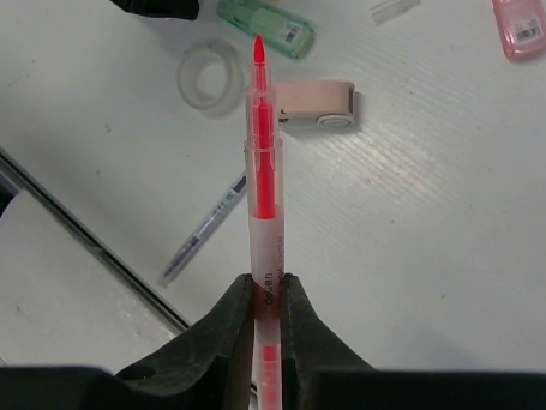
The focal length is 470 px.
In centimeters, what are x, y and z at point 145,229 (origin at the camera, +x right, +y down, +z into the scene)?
(-10.6, 2.1, 39.6)

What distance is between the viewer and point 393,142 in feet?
1.068

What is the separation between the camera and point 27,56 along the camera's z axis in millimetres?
465

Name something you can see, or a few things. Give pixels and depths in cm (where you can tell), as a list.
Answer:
- pink pen (265, 170): 12.2 cm
- pink block (315, 103): 31.5 cm
- grey pen (207, 223): 37.3 cm
- tape ring (210, 76)

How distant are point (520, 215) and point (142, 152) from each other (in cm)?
29.4

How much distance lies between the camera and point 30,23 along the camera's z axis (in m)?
0.467

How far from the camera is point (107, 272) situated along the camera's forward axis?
1.312ft

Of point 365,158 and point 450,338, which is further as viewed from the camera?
point 365,158

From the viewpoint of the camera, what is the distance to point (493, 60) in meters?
0.306

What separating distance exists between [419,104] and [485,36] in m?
0.060

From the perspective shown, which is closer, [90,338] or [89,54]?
[90,338]

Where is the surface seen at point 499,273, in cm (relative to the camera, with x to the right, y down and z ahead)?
(14.4, 4.4, 29.2)

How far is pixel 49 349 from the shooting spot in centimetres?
41.8

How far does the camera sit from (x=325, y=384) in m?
0.033

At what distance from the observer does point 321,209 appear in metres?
0.340

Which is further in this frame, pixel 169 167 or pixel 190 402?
pixel 169 167

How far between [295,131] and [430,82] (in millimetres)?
100

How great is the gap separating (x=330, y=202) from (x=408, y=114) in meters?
0.081
